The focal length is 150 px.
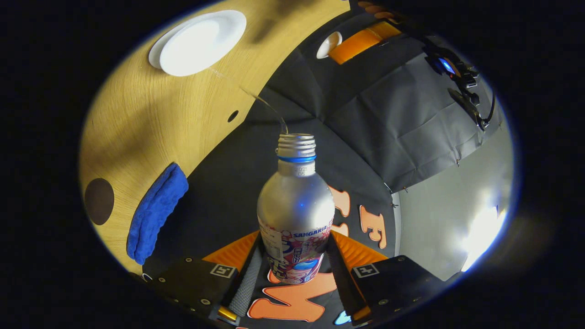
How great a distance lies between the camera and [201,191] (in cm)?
35.3

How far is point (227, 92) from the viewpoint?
27.2 cm

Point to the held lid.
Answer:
[329,44]

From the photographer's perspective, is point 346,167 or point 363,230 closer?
point 363,230

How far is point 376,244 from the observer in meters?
0.595

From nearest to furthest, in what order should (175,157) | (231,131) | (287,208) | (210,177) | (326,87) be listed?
(287,208) < (175,157) < (210,177) < (231,131) < (326,87)

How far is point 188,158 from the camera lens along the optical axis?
0.986ft

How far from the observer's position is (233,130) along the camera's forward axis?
51.8 cm

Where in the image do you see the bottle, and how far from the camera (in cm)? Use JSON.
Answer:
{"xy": [296, 205], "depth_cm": 8.7}

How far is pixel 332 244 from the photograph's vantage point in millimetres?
111

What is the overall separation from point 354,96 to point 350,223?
2.388 ft

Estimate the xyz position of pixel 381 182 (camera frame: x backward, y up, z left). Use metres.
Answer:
(-0.937, -0.120, -0.647)

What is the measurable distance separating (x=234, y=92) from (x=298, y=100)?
1.264 feet

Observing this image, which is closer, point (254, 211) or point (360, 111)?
point (254, 211)

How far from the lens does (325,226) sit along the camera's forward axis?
94 mm

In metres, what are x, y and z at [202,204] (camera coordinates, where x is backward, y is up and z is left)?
(-0.336, -0.113, 0.254)

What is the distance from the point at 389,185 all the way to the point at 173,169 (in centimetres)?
133.2

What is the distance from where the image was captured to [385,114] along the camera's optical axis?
68.4 centimetres

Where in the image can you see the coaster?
[98, 201]

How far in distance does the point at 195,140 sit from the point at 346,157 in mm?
686
